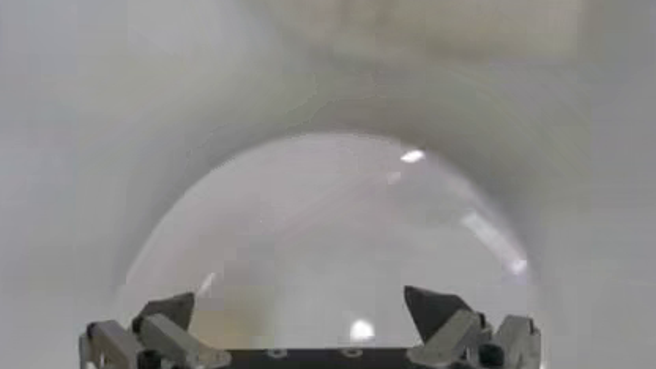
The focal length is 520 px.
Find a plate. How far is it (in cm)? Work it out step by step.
Pixel: (306, 253)
Endpoints: (148, 243), (513, 238)
Size in the image = √((513 - 148)² + (243 - 238)²) = 365 px
Physical size ≈ 27.0 cm
Distance = focal length · physical size / size in the image = 520 · 27.0 / 365 = 38.5 cm
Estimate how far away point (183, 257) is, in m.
0.367
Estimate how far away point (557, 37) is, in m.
0.417
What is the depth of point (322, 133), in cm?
39.3
